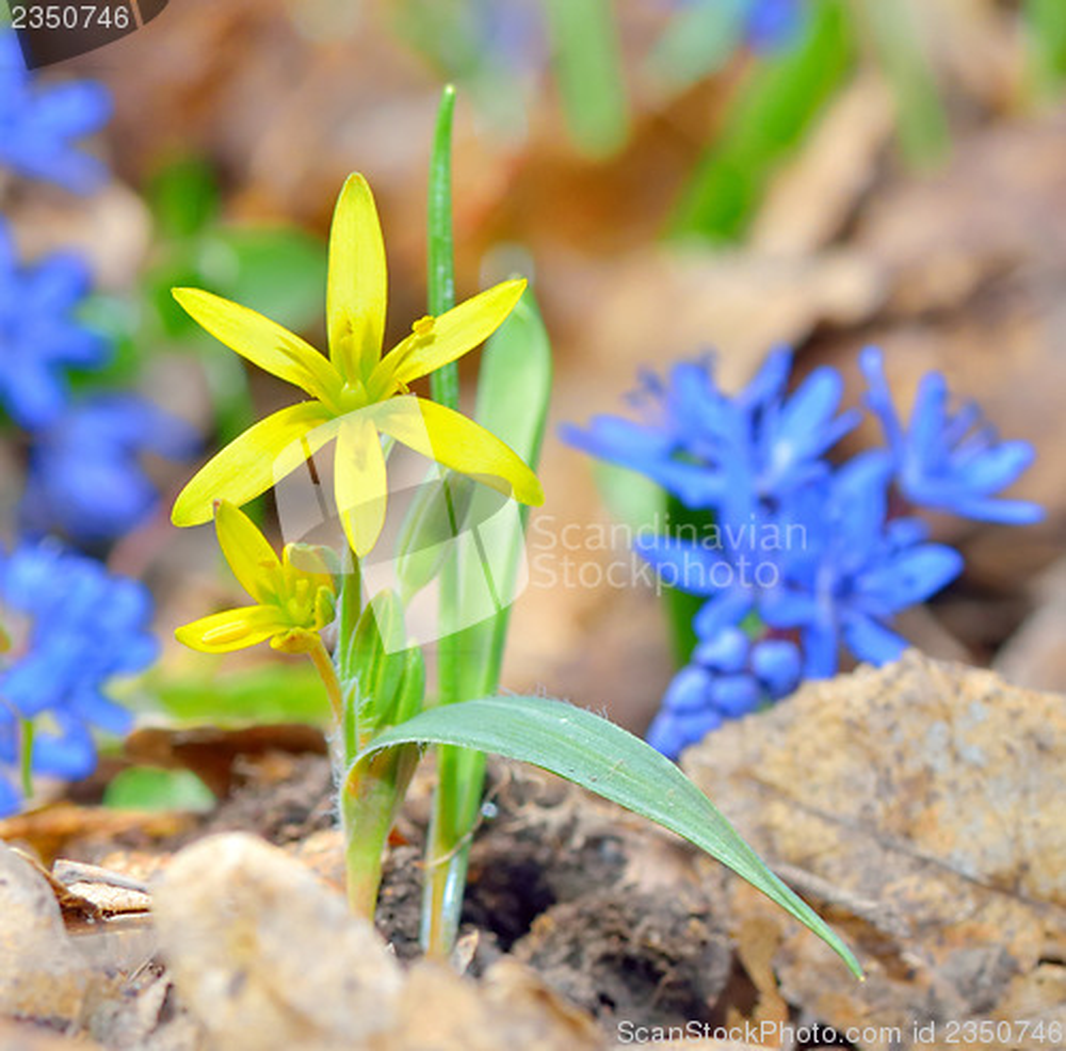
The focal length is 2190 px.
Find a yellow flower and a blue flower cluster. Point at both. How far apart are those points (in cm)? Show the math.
Yellow flower: at (352, 389), depth ≈ 15.3 cm
Blue flower cluster: at (798, 523), depth ≈ 20.9 cm
Gap in the image plane ≈ 3.9 cm
Depth gap = 20.9 − 15.3 = 5.6 cm
Total distance = √(gap in the image plane² + depth gap²) = √(3.9² + 5.6²) = 6.8 cm
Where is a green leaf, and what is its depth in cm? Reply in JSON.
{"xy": [606, 774], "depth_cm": 15.1}
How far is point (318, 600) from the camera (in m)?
0.15
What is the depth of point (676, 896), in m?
0.19
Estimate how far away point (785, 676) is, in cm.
21.2
